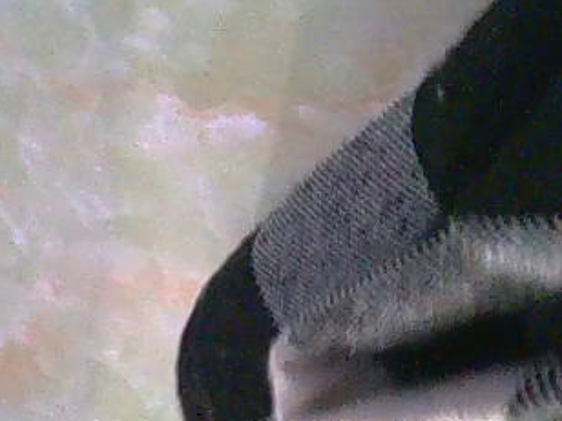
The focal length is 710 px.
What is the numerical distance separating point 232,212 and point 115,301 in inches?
2.28

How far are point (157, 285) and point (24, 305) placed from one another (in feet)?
0.240

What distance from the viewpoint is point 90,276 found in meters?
0.208

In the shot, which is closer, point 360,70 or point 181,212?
point 360,70

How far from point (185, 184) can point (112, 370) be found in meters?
0.073

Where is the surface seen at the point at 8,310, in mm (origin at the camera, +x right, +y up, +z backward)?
(-97, -36, -245)

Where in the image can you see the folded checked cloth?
(519, 270)

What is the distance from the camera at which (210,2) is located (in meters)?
0.156

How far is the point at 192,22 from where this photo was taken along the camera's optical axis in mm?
161

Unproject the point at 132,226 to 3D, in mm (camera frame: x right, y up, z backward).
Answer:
(-40, -5, -190)

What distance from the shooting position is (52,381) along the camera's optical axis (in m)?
0.237

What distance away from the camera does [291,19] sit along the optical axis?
0.475ft

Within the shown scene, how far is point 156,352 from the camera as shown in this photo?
196 mm

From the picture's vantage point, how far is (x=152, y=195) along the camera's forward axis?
18.2cm

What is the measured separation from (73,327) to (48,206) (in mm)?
39

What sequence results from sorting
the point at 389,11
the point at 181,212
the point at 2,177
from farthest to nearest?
the point at 2,177 → the point at 181,212 → the point at 389,11

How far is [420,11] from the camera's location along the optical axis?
0.128 meters

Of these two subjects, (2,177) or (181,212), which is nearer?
(181,212)
